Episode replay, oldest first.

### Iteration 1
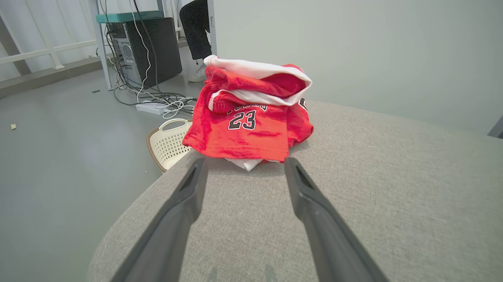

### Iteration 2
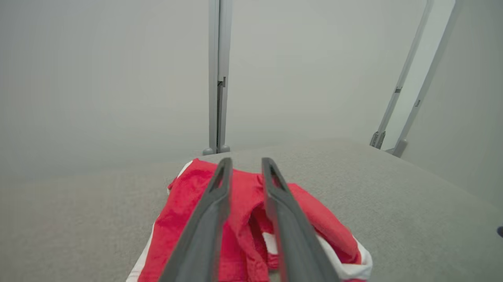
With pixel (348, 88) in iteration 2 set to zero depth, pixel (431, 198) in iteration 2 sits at -53.6 cm.

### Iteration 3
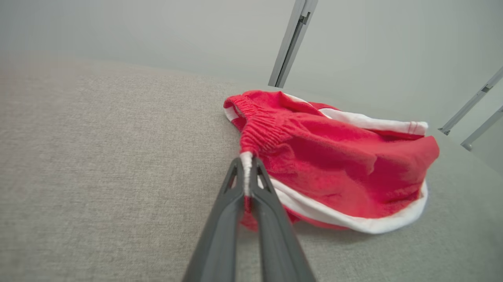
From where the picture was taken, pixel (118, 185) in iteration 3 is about 14.6 cm away.
